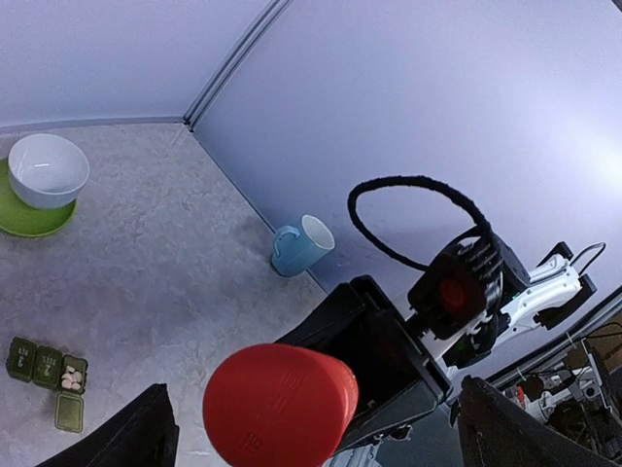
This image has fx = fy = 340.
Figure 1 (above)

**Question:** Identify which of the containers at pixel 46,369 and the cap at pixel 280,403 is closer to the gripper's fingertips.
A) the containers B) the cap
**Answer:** B

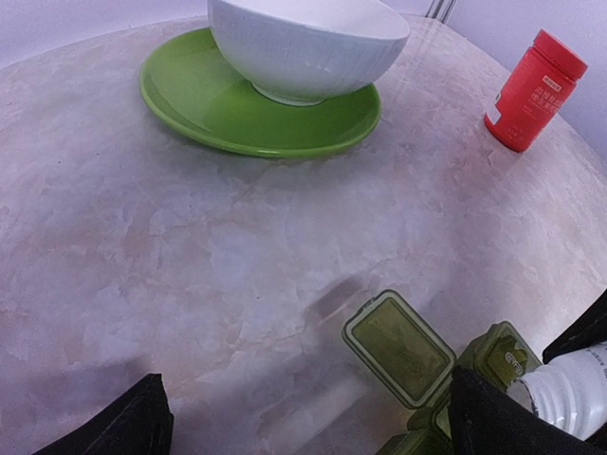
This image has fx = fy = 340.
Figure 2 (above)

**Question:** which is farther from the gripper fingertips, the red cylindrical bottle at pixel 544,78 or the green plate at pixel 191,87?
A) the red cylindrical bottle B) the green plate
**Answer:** A

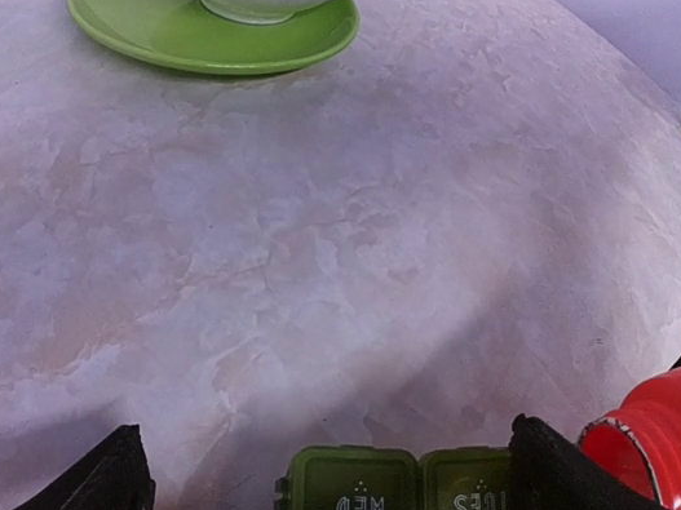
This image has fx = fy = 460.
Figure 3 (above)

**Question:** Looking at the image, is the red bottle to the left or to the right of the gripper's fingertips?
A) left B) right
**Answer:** B

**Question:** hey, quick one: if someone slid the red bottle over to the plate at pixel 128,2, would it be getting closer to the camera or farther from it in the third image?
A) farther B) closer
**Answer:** A

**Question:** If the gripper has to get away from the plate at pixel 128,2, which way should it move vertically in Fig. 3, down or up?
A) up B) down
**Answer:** B

